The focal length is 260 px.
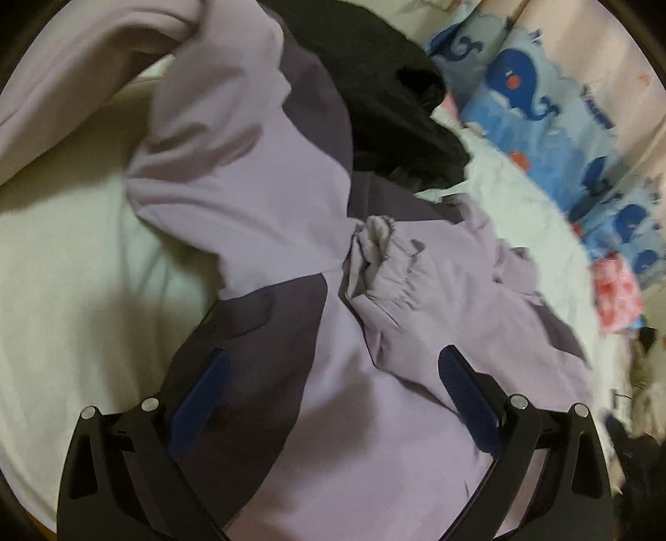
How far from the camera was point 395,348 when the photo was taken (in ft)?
0.561

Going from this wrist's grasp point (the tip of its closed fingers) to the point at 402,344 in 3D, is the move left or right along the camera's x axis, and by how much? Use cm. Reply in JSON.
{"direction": "right", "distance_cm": 4.8}

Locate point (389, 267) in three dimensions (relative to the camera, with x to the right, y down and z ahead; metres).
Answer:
(0.041, -0.008, 0.189)

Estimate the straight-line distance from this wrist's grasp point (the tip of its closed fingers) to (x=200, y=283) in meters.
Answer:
0.117

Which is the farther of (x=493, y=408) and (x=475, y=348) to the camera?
(x=475, y=348)

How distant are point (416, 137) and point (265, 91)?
223 mm

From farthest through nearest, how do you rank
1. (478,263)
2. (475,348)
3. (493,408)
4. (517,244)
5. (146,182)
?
(517,244) > (478,263) > (475,348) > (146,182) > (493,408)

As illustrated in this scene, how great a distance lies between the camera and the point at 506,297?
273 millimetres

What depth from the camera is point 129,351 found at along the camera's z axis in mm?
117

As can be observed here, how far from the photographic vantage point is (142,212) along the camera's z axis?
0.120 meters

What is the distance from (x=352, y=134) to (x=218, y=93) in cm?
23.1

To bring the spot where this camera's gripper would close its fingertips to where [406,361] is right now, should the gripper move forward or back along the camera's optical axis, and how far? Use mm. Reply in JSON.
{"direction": "forward", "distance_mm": 40}

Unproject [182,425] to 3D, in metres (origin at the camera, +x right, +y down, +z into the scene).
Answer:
(-0.047, 0.045, 0.058)

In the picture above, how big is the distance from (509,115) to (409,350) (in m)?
0.927

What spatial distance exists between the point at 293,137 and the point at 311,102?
1.65 inches

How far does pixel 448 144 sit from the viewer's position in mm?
301

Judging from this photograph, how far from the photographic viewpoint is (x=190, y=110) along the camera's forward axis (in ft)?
0.294

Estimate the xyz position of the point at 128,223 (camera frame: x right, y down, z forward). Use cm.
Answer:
(-12.8, -3.4, 11.9)

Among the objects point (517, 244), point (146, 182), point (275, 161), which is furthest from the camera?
point (517, 244)

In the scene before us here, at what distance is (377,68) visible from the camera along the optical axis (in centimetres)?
25.2

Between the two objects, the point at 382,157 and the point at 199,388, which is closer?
the point at 199,388

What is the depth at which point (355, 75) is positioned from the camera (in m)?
0.238

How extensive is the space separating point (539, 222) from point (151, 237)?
0.826 meters

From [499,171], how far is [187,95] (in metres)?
0.796

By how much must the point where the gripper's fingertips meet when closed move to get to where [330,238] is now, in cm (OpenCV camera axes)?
(-0.3, -6.3, 4.8)

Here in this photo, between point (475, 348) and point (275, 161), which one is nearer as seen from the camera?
point (275, 161)

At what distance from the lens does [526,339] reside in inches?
9.97
